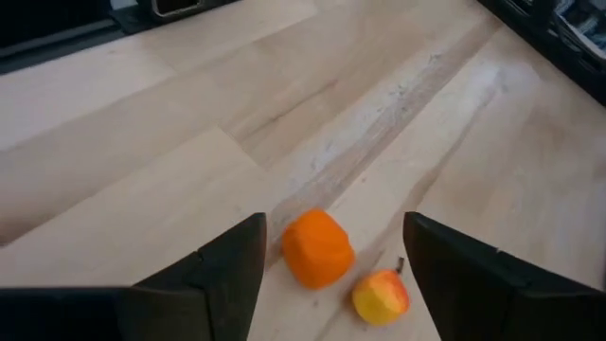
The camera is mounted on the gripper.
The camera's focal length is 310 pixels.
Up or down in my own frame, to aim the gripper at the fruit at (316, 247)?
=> down
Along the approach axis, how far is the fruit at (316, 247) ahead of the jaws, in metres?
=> ~0.035 m
